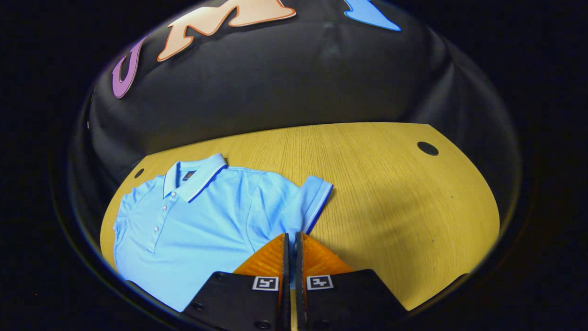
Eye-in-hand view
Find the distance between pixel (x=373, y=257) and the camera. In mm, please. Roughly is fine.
111
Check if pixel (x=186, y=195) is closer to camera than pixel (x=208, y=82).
yes
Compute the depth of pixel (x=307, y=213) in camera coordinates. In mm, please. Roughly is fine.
160
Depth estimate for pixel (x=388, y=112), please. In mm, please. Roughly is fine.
327
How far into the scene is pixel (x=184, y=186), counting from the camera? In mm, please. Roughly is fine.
230
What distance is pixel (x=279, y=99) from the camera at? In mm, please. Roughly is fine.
314
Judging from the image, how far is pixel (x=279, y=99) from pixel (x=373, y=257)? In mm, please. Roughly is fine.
366
